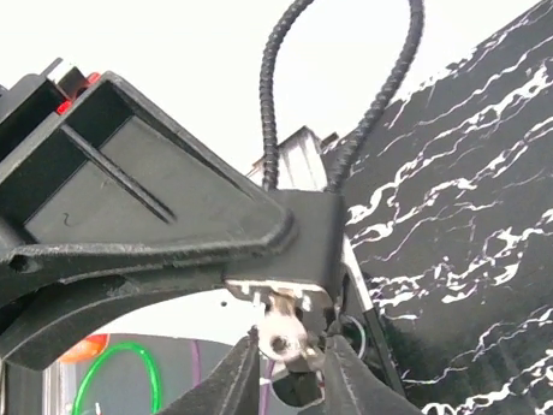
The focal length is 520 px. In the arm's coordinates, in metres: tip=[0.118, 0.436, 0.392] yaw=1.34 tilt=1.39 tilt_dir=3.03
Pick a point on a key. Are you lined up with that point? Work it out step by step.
Key: at (281, 331)
Spot straight below the gripper: (292, 345)
Error right in the image ≈ -0.001 m
Error up in the image ≈ 0.004 m
Image right, in the arm's axes = (cos(yaw), sin(yaw)) = (cos(1.34), sin(1.34)) = (0.229, 0.973)
Image up, in the arm's axes = (-sin(yaw), cos(yaw)) = (-0.973, 0.229)
Move = error right × image right + error up × image up = -0.001 × (0.229, 0.973) + 0.004 × (-0.973, 0.229) = (-0.004, 0.000) m
Target = tip + move = (0.118, 0.436) + (-0.004, 0.000) = (0.114, 0.436) m
Distance to move = √((-0.004)² + 0.000²) = 0.004 m
Lined up (within 0.02 m)? 0.004 < 0.02, so yes
